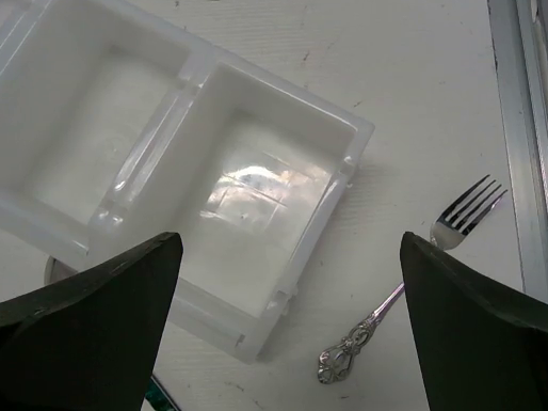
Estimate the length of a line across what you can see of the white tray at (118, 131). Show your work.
Real size ≈ 18.2 cm
Edge pixels: (58, 259), (174, 27)
Size in pixels = √((174 − 58)² + (259 − 27)²) = 259 px
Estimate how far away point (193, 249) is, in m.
0.33
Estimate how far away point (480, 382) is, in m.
0.08
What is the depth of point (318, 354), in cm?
32.3
